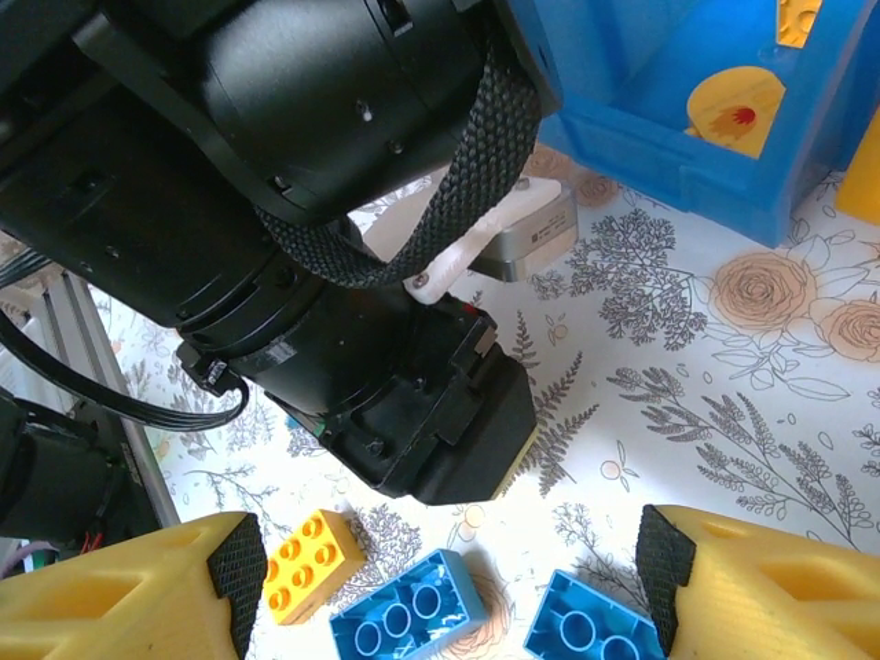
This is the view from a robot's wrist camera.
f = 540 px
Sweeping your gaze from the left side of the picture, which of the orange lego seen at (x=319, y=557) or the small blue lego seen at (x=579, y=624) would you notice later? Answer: the small blue lego
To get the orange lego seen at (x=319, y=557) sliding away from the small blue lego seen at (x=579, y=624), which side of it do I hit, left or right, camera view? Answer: right
